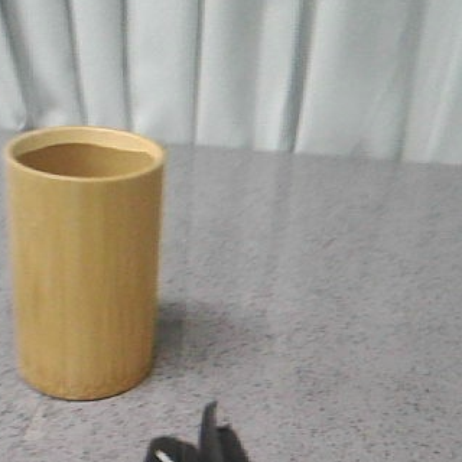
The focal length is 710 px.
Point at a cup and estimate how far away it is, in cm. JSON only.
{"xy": [81, 184], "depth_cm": 32.8}
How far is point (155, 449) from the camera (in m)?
0.109
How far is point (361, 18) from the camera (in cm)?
68.7
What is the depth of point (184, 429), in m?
0.375
